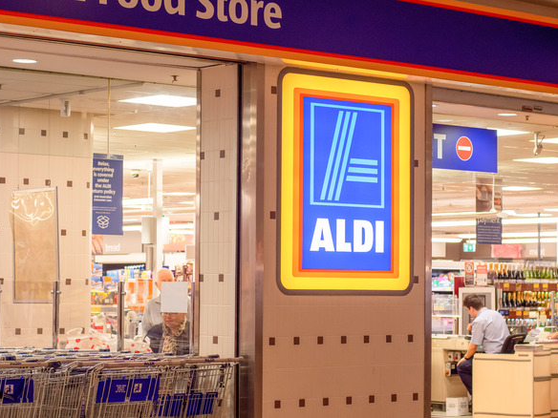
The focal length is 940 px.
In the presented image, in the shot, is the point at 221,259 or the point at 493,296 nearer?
the point at 221,259

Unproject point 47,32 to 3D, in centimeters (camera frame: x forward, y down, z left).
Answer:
(544, -102, 134)

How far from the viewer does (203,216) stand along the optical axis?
22.2 ft

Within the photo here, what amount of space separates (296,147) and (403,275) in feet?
4.27

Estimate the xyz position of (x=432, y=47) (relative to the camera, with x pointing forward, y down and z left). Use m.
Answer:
(6.81, -1.18, -1.12)

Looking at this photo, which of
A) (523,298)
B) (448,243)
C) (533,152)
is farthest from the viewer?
(448,243)

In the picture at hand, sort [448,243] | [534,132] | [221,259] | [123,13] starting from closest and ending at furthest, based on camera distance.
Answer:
[123,13]
[221,259]
[534,132]
[448,243]

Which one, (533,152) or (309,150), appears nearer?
(309,150)

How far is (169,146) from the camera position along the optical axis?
950cm

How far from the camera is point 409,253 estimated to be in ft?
23.2

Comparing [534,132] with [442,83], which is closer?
[442,83]

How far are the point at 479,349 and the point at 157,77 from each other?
709 centimetres

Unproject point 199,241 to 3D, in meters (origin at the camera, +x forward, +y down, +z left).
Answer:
(6.77, 0.24, 0.58)

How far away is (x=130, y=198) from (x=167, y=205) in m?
8.28

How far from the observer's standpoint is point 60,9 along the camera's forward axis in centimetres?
541

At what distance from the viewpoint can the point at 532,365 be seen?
1126cm

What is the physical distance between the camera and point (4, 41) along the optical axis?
6015 mm

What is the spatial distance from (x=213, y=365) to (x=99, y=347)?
1.79m

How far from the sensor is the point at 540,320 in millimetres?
15809

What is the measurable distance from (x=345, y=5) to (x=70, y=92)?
2.38 m

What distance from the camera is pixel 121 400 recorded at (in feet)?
19.0

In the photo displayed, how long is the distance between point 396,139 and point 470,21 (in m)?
1.04

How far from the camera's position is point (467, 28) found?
22.9 ft
